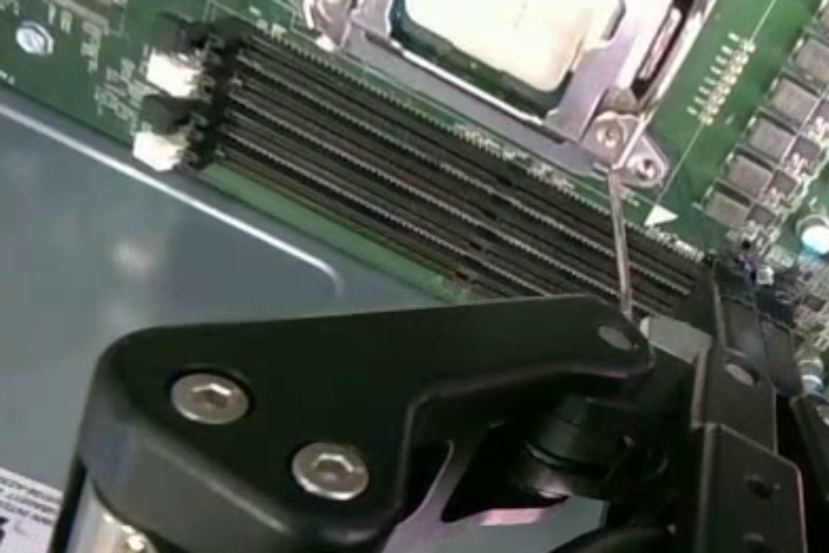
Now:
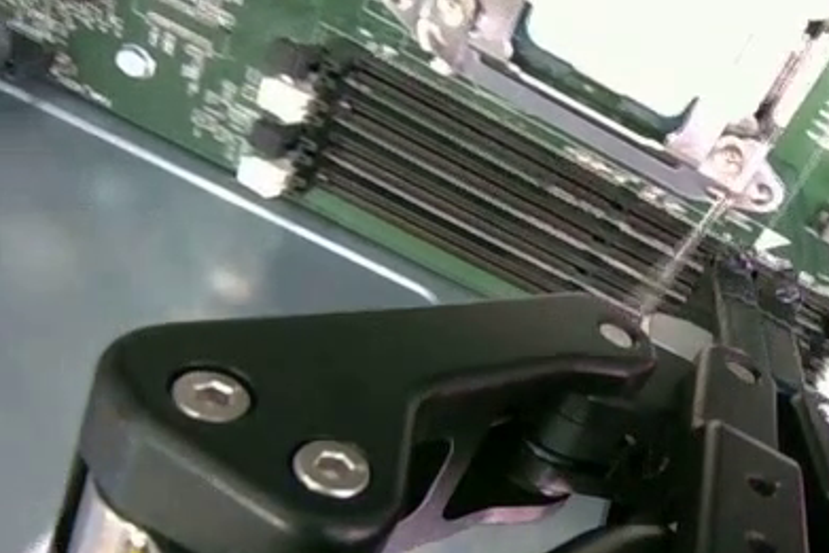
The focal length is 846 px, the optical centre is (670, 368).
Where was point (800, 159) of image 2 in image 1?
[680, 135]
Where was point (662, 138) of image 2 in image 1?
[543, 114]
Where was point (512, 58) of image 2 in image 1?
[392, 34]
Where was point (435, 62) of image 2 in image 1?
[322, 39]
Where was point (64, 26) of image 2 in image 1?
out of view
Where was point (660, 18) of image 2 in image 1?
out of view
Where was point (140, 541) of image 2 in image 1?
on the gripper
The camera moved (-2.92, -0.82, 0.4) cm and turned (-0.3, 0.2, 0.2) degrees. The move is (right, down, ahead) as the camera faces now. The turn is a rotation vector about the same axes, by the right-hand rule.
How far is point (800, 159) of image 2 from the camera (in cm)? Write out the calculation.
Same point in image 1: (680, 135)
Lens distortion: small
Corrected for the turn = (680, 135) rotated by (0.3, -0.2, -0.2) degrees = (676, 130)
Shift in x = 676 - 800 = -124 px
Pixels from centre = 676 - 670 = 6 px
Depth = (focal length * move right - pixels from centre * move ahead) / shift = (846 * (-2.92) - 6 * 0.4) / (-124) = (-2470.32 - 2.4) / (-124) = -2472.72 / (-124) = 19.9 cm
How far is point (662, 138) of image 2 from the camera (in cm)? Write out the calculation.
Same point in image 1: (543, 114)
Lens distortion: small
Corrected for the turn = (543, 114) rotated by (0.3, -0.2, -0.2) degrees = (539, 109)
Shift in x = 539 - 662 = -123 px
Pixels from centre = 539 - 670 = -131 px
Depth = (focal length * move right - pixels from centre * move ahead) / shift = (846 * (-2.92) - (-131) * 0.4) / (-123) = (-2470.32 - (-52.4)) / (-123) = -2417.92 / (-123) = 19.7 cm
